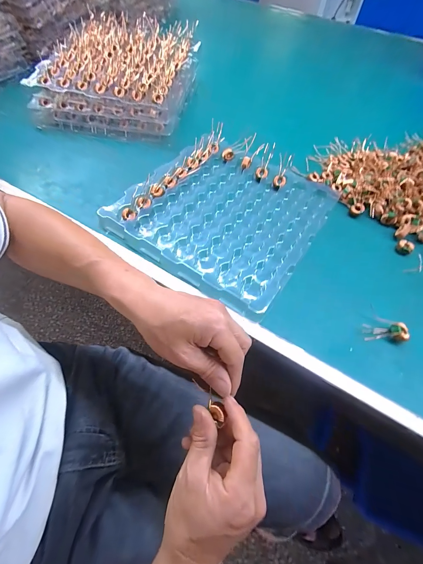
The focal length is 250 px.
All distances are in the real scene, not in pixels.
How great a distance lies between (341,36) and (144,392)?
1.243 meters

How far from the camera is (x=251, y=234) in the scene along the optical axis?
14.56 inches

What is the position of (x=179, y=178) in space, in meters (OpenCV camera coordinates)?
(-0.056, -0.180, 0.432)

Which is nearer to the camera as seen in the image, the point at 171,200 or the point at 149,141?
the point at 171,200

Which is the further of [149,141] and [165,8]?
[165,8]

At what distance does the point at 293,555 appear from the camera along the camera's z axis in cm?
71.1

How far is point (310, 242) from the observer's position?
0.378 metres

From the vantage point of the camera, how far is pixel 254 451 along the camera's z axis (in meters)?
0.201

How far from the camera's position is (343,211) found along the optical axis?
0.419 metres

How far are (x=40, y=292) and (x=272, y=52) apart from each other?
1.375 metres

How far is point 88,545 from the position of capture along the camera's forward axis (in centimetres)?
27.8

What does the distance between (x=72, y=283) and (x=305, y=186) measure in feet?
1.316

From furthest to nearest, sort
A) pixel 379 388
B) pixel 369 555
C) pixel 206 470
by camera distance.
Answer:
pixel 369 555, pixel 379 388, pixel 206 470

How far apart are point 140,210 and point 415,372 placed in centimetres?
42.1

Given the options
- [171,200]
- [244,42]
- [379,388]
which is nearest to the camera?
[379,388]

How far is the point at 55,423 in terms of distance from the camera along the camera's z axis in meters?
0.277

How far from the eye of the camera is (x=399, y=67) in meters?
0.862

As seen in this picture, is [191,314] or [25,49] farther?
[25,49]

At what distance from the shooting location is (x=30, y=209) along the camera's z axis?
29.8cm

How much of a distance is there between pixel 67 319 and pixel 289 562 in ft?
3.568

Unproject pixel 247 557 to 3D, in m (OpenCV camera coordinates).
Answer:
(0.101, 0.776, 0.702)

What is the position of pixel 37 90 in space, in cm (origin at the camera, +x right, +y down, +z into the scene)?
(-33.1, -36.6, 47.5)

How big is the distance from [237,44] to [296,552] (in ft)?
5.873
